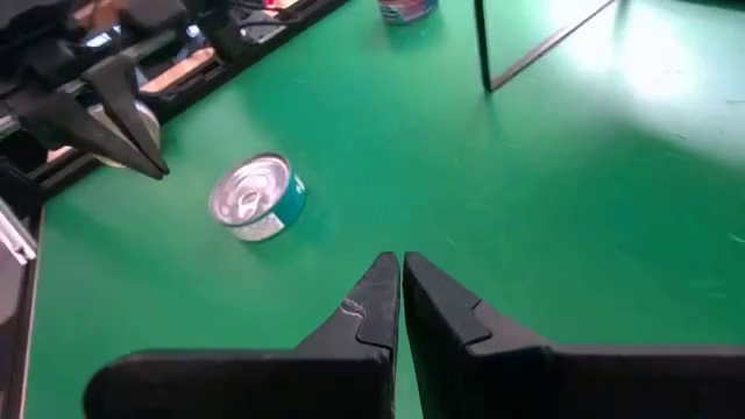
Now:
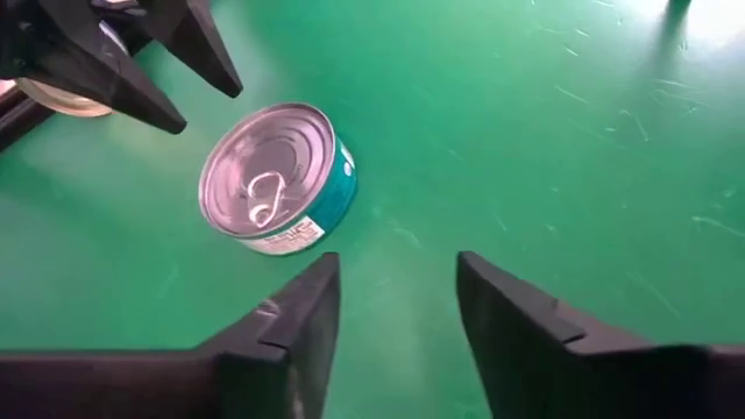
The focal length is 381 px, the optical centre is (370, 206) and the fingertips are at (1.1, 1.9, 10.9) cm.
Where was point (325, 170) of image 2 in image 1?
[284, 188]
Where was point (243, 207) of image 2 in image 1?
[236, 210]
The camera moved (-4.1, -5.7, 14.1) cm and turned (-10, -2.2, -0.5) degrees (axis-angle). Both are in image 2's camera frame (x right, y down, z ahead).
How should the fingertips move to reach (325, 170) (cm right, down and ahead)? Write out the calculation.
Match in image 1: (284, 188)
Lens distortion: small
Without the rotation = (284, 188) rotated by (10, 2.2, 0.5) degrees = (298, 120)
Shift in y = 120 - 170 = -50 px
Pixels from centre = 120 - 206 = -86 px
Depth = (focal length * move down - pixels from centre * move ahead) / shift = (381 * (-5.7) - (-86) * 14.1) / (-50) = (-2171.7 - (-1212.6)) / (-50) = -959.1 / (-50) = 19.2 cm
Right of the camera = (x - centre x) * depth / focal length = (325 - 370) * 19.2 / 381 = -2.3 cm
Down from the camera = (y - centre y) * depth / focal length = (170 - 206) * 19.2 / 381 = -1.8 cm
Offset = (right, down, depth) - fingertips = (-2.3, -1.8, 19.2) - (1.1, 1.9, 10.9) = (-3.4, -3.7, 8.3) cm
Is that point where the fingertips would close? no
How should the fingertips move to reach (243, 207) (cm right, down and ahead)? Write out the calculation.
Match in image 1: (236, 210)
Lens distortion: small
Without the rotation = (236, 210) rotated by (10, 2.2, 0.5) degrees = (251, 142)
Shift in y = 142 - 207 = -65 px
Pixels from centre = 142 - 206 = -64 px
Depth = (focal length * move down - pixels from centre * move ahead) / shift = (381 * (-5.7) - (-64) * 14.1) / (-65) = (-2171.7 - (-902.4)) / (-65) = -1269.3 / (-65) = 19.5 cm
Right of the camera = (x - centre x) * depth / focal length = (243 - 370) * 19.5 / 381 = -6.5 cm
Down from the camera = (y - centre y) * depth / focal length = (207 - 206) * 19.5 / 381 = 0.1 cm
Offset = (right, down, depth) - fingertips = (-6.5, 0.1, 19.5) - (1.1, 1.9, 10.9) = (-7.6, -1.8, 8.6) cm
Is that point where the fingertips would close? no
